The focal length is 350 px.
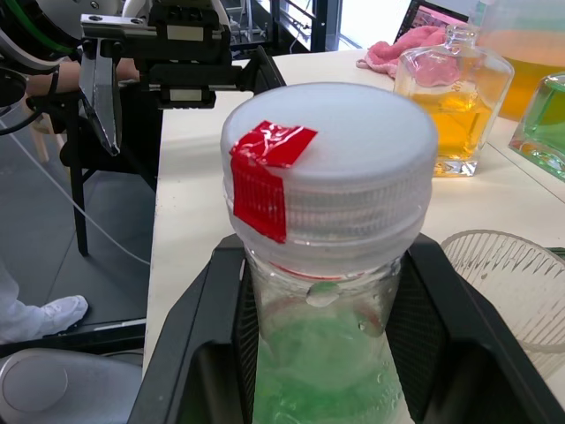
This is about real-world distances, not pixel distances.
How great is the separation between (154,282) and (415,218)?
24.9 cm

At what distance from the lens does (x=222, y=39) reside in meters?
0.188

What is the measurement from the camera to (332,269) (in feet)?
0.199

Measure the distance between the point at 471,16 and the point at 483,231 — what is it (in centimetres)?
41.3

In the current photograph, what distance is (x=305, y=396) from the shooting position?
8.7 centimetres

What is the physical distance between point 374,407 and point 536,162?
40.5cm

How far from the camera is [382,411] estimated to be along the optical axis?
0.093 metres

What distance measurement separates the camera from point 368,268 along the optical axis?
0.063 m

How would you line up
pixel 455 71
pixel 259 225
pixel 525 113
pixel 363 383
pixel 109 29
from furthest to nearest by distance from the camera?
pixel 525 113, pixel 455 71, pixel 109 29, pixel 363 383, pixel 259 225

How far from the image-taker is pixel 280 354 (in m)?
0.082

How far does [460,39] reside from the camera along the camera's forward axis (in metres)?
0.312

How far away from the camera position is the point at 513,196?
0.352 meters

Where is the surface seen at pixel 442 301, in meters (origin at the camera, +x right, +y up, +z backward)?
(0.028, -0.016, -0.061)

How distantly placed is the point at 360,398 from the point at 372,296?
37 mm

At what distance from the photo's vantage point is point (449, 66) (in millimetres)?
317

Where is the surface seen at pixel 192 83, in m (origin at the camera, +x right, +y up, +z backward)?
(-0.053, 0.073, -0.201)

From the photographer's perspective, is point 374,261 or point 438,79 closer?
point 374,261

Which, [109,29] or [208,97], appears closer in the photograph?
[109,29]

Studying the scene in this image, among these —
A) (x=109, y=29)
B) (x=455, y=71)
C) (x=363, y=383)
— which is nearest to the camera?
(x=363, y=383)

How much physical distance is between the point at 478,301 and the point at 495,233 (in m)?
0.145

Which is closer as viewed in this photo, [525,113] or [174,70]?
[174,70]

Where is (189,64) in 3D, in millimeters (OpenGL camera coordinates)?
(-53, 83, -196)

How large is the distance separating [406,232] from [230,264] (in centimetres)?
3.4
